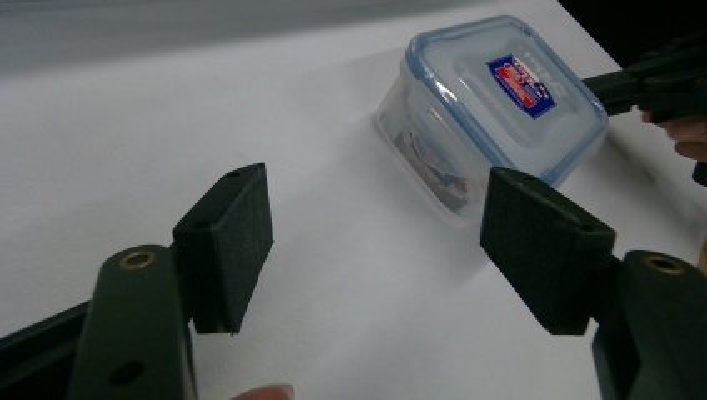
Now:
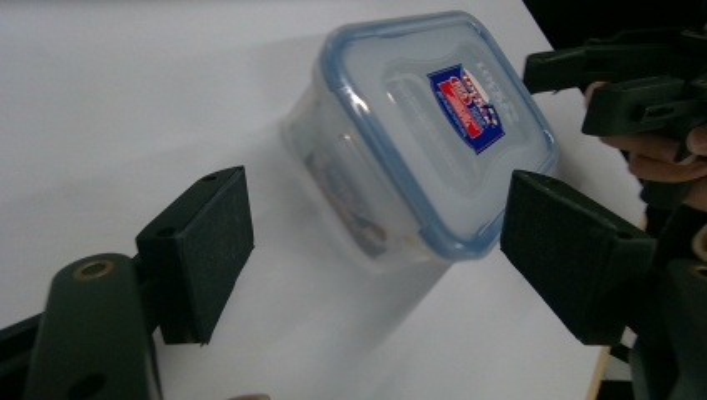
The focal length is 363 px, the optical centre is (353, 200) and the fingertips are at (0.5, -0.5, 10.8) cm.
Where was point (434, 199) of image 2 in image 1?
[505, 149]
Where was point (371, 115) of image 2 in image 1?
[449, 92]
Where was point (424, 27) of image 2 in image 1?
[479, 29]
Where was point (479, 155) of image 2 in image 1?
[536, 120]
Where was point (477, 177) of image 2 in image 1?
[536, 135]
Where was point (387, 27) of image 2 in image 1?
[452, 31]
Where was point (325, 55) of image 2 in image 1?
[410, 55]
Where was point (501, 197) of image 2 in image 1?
[559, 151]
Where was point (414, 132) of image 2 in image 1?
[483, 103]
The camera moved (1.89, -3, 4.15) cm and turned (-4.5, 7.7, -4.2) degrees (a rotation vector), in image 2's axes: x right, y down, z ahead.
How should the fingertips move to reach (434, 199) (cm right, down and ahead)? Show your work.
In image 1: (505, 149)
Lens distortion: small
With the camera's turn undone = (505, 149) rotated by (4.5, -7.7, 4.2) degrees = (456, 132)
Disparity in y = 132 − 199 = -67 px
Pixels from centre = 132 − 200 = -68 px
Depth = (focal length × move down − pixels from centre × move ahead) ÷ disparity = (363 × (-3) − (-68) × 4.15) ÷ (-67) = (-1089 − (-282.2)) ÷ (-67) = -806.8 ÷ (-67) = 12.0 cm
Right of the camera = (x − centre x) × depth ÷ focal length = (434 − 353) × 12.0 ÷ 363 = 2.7 cm
Down from the camera = (y − centre y) × depth ÷ focal length = (199 − 200) × 12.0 ÷ 363 = 0.0 cm
Offset = (right, down, depth) − fingertips = (2.7, 0.0, 12.0) − (0.5, -0.5, 10.8) = (2.2, 0.5, 1.2) cm
Is that point where the fingertips would close? maybe
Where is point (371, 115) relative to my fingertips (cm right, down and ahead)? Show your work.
In image 1: (449, 92)
Lens distortion: small
With the camera's turn undone = (449, 92) rotated by (4.5, -7.7, 4.2) degrees = (409, 69)
Disparity in y = 69 − 115 = -46 px
Pixels from centre = 69 − 200 = -131 px
Depth = (focal length × move down − pixels from centre × move ahead) ÷ disparity = (363 × (-3) − (-131) × 4.15) ÷ (-46) = (-1089 − (-543.65)) ÷ (-46) = -545.35 ÷ (-46) = 11.9 cm
Right of the camera = (x − centre x) × depth ÷ focal length = (371 − 353) × 11.9 ÷ 363 = 0.6 cm
Down from the camera = (y − centre y) × depth ÷ focal length = (115 − 200) × 11.9 ÷ 363 = -2.8 cm
Offset = (right, down, depth) − fingertips = (0.6, -2.8, 11.9) − (0.5, -0.5, 10.8) = (0.1, -2.3, 1.1) cm
Is that point where the fingertips would close? no
